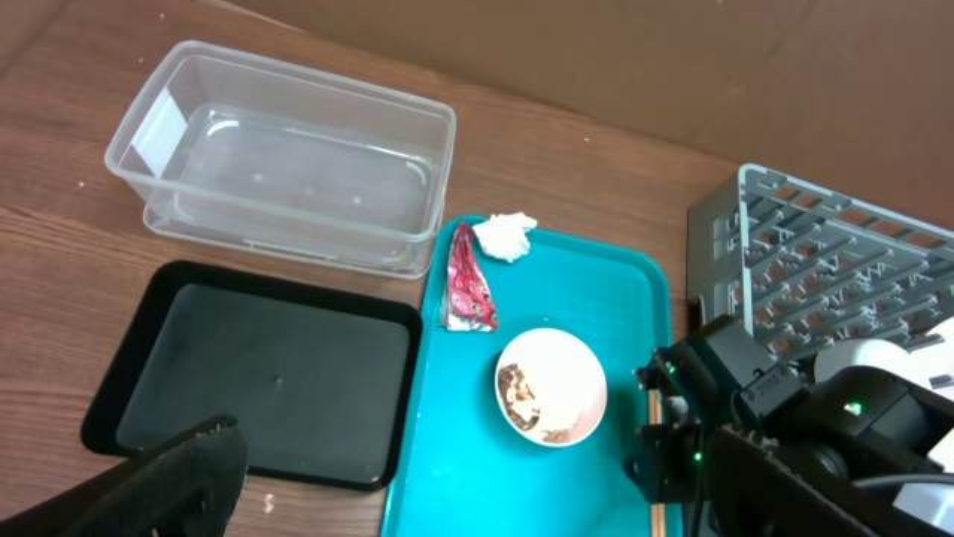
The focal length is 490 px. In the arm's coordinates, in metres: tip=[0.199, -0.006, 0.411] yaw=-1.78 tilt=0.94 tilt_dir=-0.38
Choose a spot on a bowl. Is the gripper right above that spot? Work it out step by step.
Bowl: pixel (547, 375)
Spot straight below the gripper: (374, 494)
Error right in the picture: about 0.173 m
Error up in the picture: about 0.121 m
Picture right, in the arm's axes = (cos(yaw), sin(yaw)) = (cos(-1.78), sin(-1.78)) = (-0.208, -0.978)
Picture up, in the arm's axes = (-sin(yaw), cos(yaw)) = (0.978, -0.208)
Move = error right * picture right + error up * picture up = 0.173 * (-0.208, -0.978) + 0.121 * (0.978, -0.208) = (0.082, -0.194) m
New position = tip + move = (0.199, -0.006) + (0.082, -0.194) = (0.281, -0.200) m
Length of the move = sqrt(0.082^2 + (-0.194)^2) = 0.211 m
Lined up (within 0.02 m)? 0.211 >= 0.02, so no
